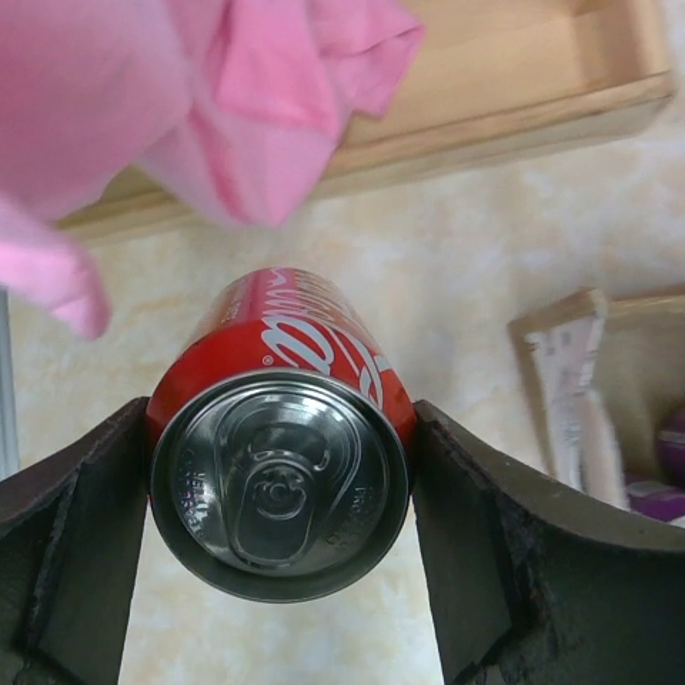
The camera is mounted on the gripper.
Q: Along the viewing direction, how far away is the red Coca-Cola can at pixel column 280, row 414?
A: ~11.4cm.
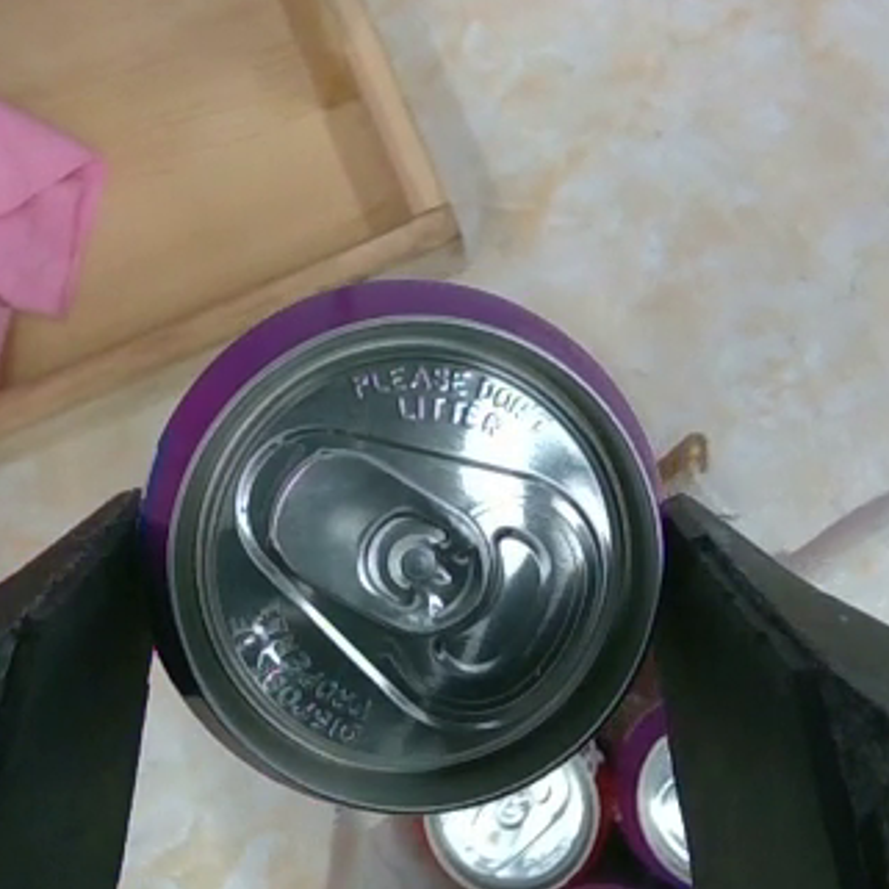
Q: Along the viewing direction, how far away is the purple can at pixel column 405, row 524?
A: ~12.1cm.
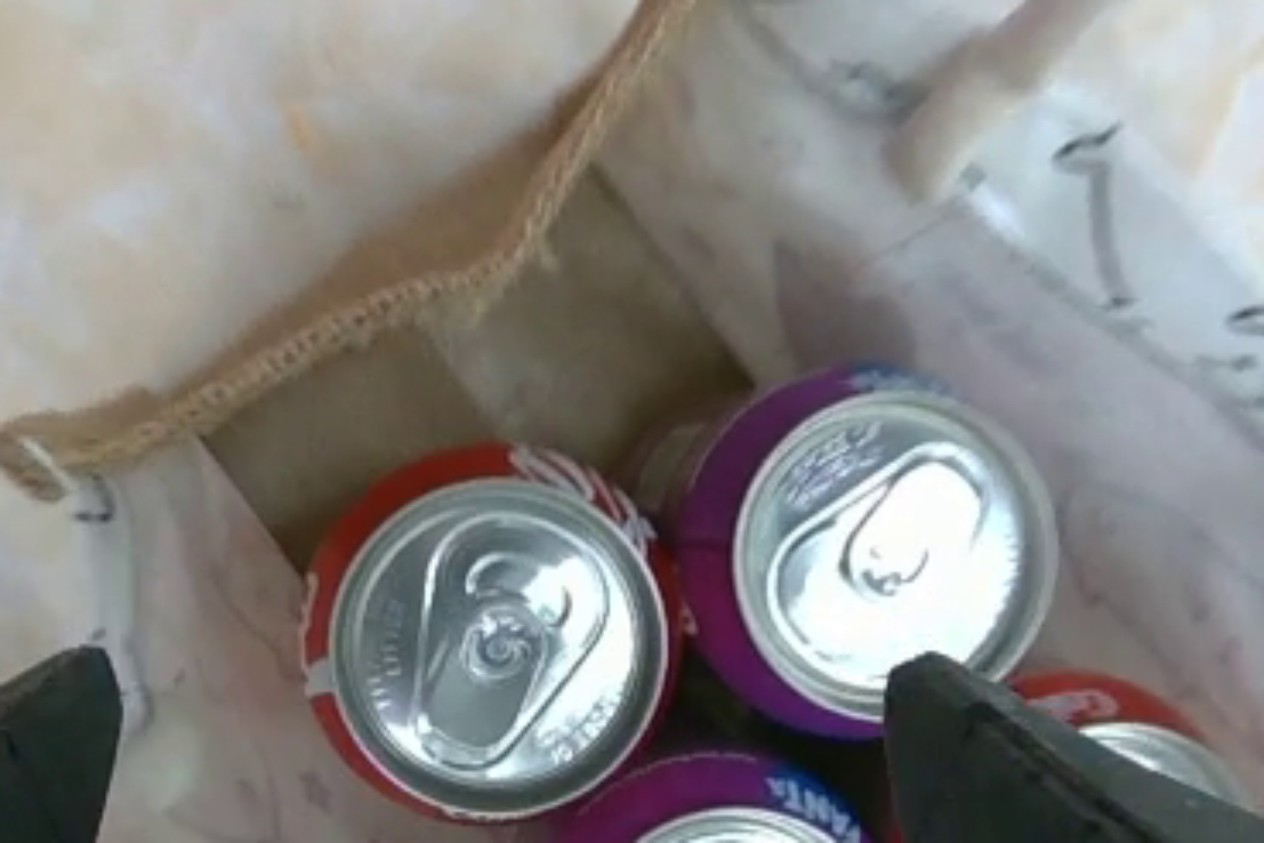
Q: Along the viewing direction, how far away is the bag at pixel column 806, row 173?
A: ~22.7cm.
